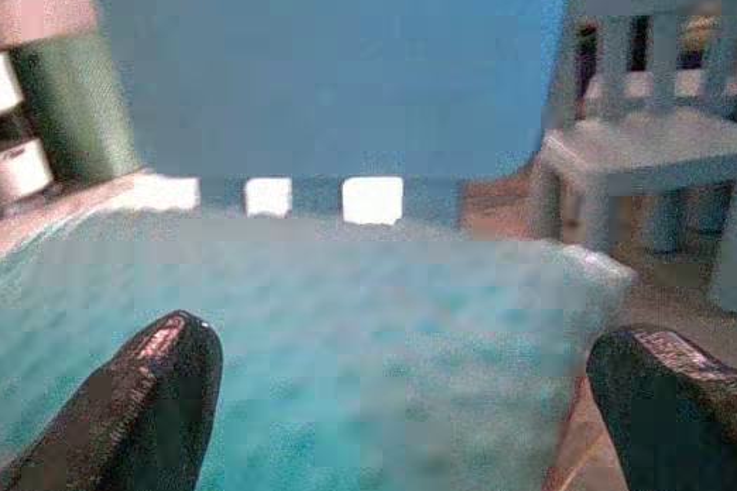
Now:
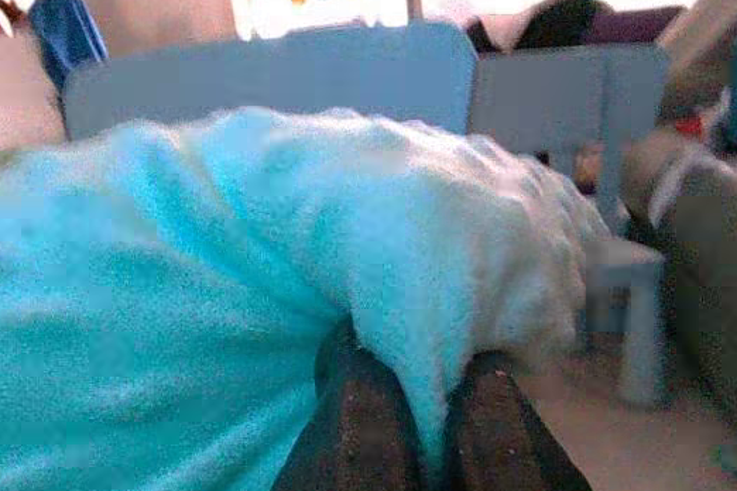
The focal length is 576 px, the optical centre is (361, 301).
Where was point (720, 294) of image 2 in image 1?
out of view
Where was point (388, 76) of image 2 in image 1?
out of view
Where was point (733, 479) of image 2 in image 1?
out of view
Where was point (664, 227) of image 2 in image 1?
out of view
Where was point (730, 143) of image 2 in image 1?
out of view
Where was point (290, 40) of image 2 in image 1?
out of view
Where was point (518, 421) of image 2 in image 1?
on the gripper
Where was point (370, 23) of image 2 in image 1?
out of view
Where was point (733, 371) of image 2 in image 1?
out of view
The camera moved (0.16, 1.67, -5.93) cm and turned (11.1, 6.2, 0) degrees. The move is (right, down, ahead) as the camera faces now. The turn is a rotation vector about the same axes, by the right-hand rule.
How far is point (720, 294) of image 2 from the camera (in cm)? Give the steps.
Same point in image 1: out of view, so can't triangulate
Estimated depth ~ 82.6 cm
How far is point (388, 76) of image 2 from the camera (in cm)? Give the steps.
Same point in image 1: out of view, so can't triangulate
Estimated depth ~ 42.3 cm
